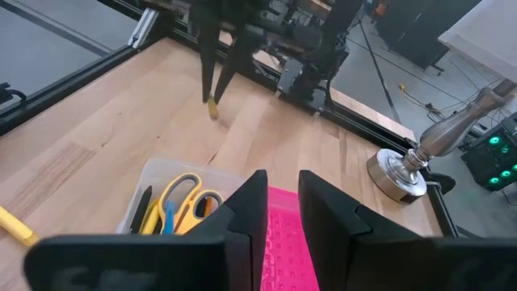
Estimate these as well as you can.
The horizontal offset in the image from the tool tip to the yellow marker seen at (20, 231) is 0.229 m left.
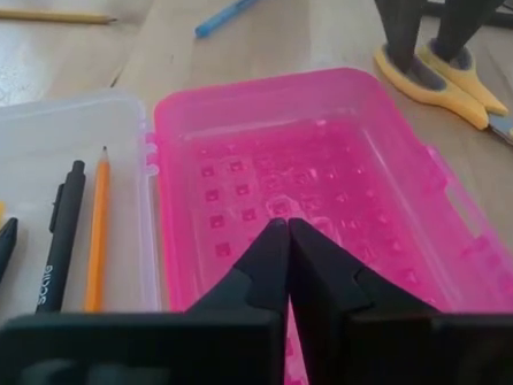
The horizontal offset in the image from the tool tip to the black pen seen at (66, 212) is 0.108 m left.
